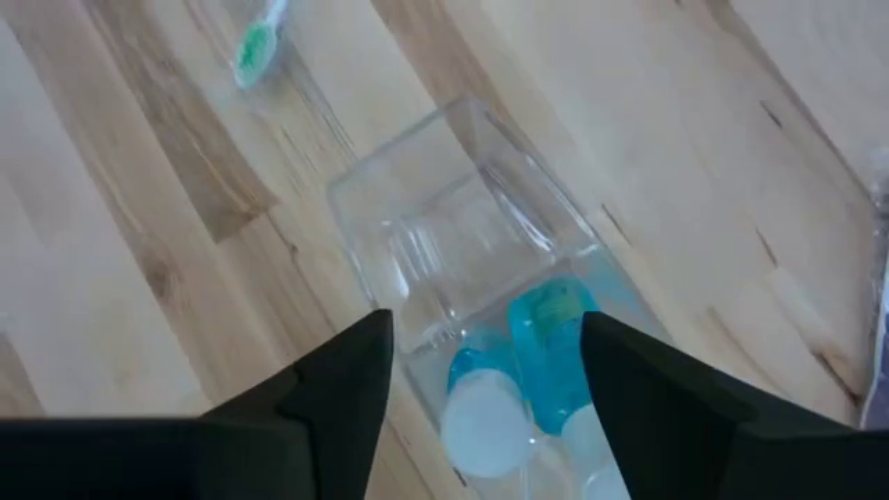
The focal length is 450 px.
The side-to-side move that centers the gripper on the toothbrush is 10.0 cm left.
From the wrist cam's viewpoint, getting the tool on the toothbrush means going up.
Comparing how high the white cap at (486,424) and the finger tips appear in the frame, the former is lower.
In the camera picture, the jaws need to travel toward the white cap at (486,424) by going down.
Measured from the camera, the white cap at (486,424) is 12.2 cm away.
